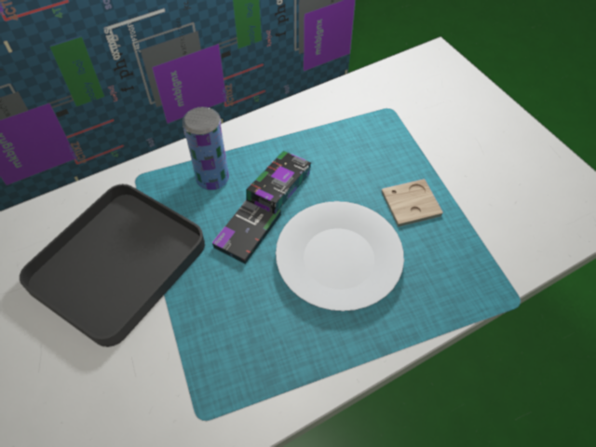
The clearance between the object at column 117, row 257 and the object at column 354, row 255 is 10.8 cm.
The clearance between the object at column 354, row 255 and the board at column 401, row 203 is 2.0 cm.
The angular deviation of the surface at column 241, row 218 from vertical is 90 deg.
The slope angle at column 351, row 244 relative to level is 0 deg.
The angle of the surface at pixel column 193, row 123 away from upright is 89 deg.
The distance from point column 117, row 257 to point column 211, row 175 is 18.3 cm.
